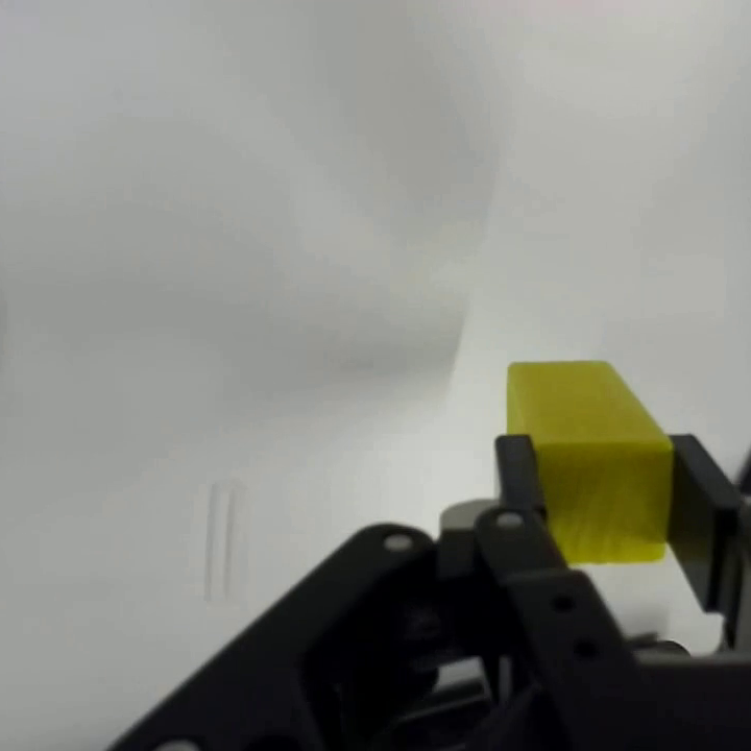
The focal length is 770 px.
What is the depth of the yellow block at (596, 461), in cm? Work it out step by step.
Physical size ~ 2.7 cm
Edge pixels: (537, 463), (672, 460)
Size in pixels = sqrt((672 - 537)**2 + (463 - 460)**2) = 135 px
Depth = focal length * physical size / size in pixels = 770 * 2.7 / 135 = 15.4 cm
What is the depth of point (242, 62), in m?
0.177
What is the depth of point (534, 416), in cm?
16.6
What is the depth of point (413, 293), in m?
0.228
